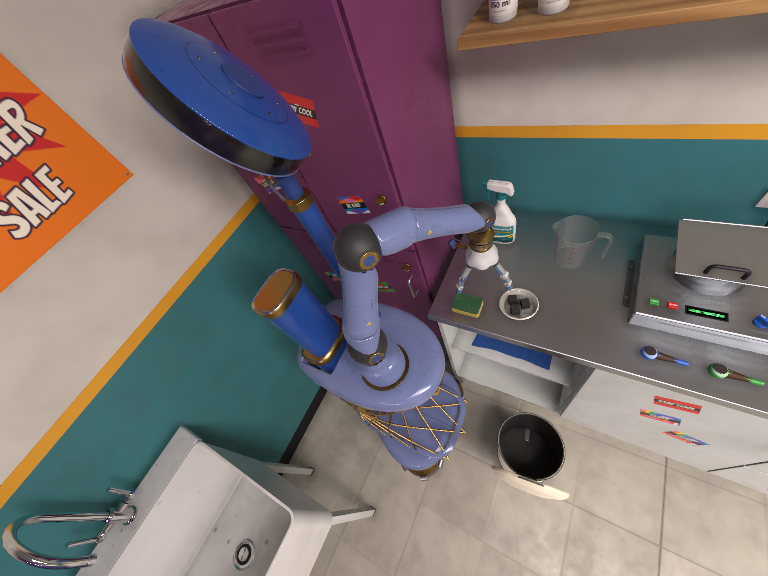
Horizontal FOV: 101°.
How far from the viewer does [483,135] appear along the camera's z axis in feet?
3.542

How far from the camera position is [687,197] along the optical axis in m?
0.957

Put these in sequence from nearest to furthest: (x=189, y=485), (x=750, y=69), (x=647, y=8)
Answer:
(x=647, y=8)
(x=750, y=69)
(x=189, y=485)

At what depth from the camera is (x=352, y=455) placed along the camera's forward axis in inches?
69.35

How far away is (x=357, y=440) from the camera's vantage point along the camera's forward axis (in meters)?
1.798

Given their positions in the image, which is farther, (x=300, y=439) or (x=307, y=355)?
(x=300, y=439)

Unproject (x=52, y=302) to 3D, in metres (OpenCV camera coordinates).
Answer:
(-0.849, 0.037, 0.808)

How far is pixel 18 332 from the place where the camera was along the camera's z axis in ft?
2.518

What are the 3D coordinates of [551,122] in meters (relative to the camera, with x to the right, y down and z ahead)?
(0.505, -0.499, 0.951)

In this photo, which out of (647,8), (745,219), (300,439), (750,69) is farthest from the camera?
(300,439)

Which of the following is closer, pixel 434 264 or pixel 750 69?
pixel 750 69

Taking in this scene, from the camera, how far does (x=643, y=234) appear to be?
3.504 ft

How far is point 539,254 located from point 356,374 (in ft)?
2.536

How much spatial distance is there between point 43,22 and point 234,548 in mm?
1641

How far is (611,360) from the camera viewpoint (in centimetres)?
88.8

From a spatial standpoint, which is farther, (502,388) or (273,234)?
(502,388)

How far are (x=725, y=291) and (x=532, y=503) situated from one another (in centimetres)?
116.6

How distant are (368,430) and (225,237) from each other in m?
1.292

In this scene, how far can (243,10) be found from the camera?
0.617m

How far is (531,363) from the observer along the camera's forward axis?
132.6 centimetres

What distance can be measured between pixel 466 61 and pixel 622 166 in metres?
0.570

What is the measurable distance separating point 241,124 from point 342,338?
0.732 metres

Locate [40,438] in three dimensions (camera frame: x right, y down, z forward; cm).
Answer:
(-92.5, 40.5, 84.9)
